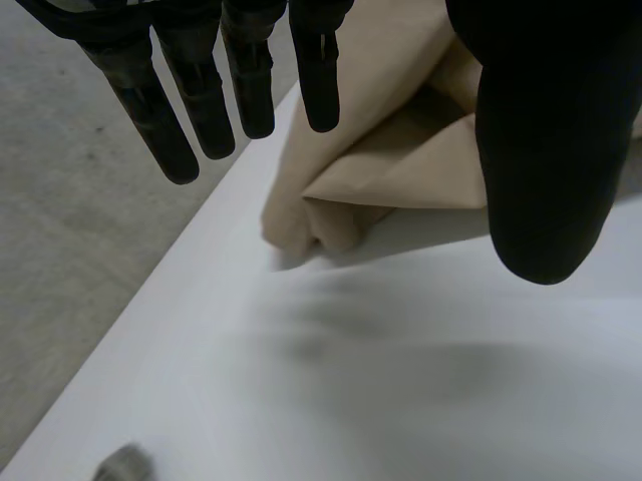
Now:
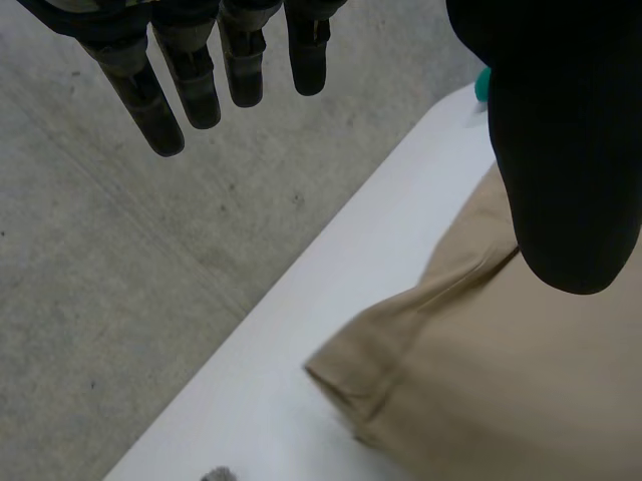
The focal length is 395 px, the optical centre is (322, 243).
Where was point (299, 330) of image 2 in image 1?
[210, 273]
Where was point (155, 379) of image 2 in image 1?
[22, 382]
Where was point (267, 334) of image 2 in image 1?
[170, 293]
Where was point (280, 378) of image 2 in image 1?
[194, 328]
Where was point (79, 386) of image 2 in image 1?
out of view
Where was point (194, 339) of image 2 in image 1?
[72, 323]
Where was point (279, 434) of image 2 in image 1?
[204, 386]
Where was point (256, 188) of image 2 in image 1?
[132, 133]
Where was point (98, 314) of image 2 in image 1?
out of view
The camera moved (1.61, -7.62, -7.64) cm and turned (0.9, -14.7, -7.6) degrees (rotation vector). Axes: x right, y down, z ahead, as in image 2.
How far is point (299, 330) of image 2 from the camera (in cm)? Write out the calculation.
Same point in image 1: (210, 273)
Lens distortion: small
With the camera's turn undone = (210, 273) rotated by (-0.9, 14.7, 7.6) degrees = (311, 270)
Parallax in y = 270 − 330 = -60 px
Pixels from centre = 270 − 243 = 27 px
Depth = (focal length × move down − pixels from centre × move ahead) ÷ parallax = (395 × (-7.62) − 27 × (-7.64)) ÷ (-60) = (-3009.9 − (-206.28)) ÷ (-60) = -2803.62 ÷ (-60) = 46.7 cm
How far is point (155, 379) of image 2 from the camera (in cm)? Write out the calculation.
Same point in image 1: (22, 382)
Lens distortion: small
With the camera's turn undone = (22, 382) rotated by (-0.9, 14.7, 7.6) degrees = (144, 339)
Parallax in y = 339 − 379 = -40 px
Pixels from centre = 339 − 243 = 96 px
Depth = (focal length × move down − pixels from centre × move ahead) ÷ parallax = (395 × (-7.62) − 96 × (-7.64)) ÷ (-40) = (-3009.9 − (-733.44)) ÷ (-40) = -2276.46 ÷ (-40) = 56.9 cm
